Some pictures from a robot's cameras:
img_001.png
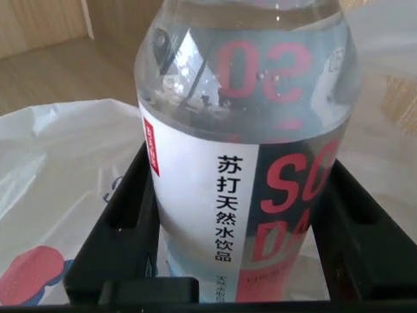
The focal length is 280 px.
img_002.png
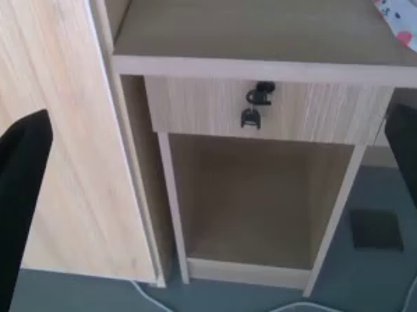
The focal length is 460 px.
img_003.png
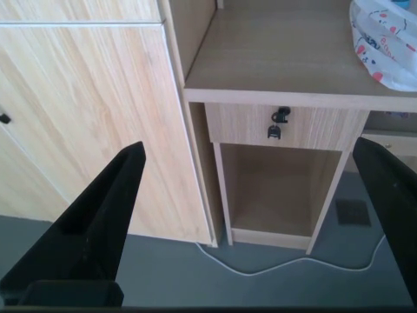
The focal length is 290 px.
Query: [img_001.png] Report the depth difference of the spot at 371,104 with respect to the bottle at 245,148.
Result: ~19.4 cm.
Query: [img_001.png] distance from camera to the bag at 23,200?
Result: ~18.3 cm.
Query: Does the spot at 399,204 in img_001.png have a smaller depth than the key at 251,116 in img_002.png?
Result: Yes.
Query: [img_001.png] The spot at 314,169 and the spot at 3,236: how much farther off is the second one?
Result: ~9.5 cm.
